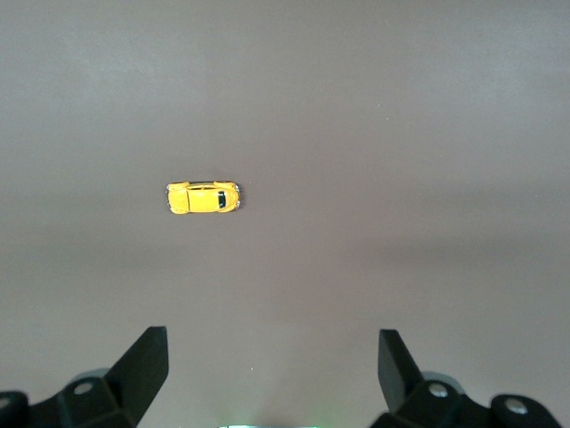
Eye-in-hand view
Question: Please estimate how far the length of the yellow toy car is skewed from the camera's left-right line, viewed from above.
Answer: around 3 degrees

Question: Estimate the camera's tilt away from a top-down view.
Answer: around 16 degrees

